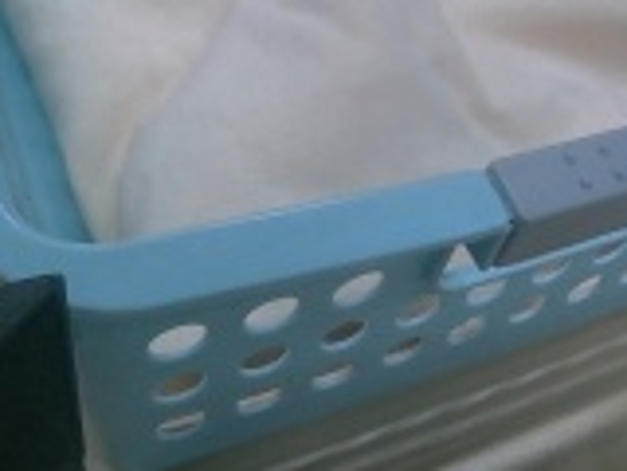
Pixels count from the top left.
distance the folded cream-coloured cloth at x=323, y=1 to the spot at x=354, y=249: 11 centimetres
the spot at x=440, y=319 ↔ the spot at x=139, y=229 distance: 7 centimetres
the folded cream-coloured cloth at x=323, y=1 distance to camera: 20 centimetres
farther target (the spot at x=295, y=366, the spot at x=119, y=359): the spot at x=295, y=366
camera range to the spot at x=440, y=319: 17 centimetres
nearest to cam (the spot at x=409, y=131|the spot at x=354, y=249): the spot at x=354, y=249
the spot at x=546, y=359 camera distance: 20 centimetres
the spot at x=139, y=229 depth: 18 centimetres
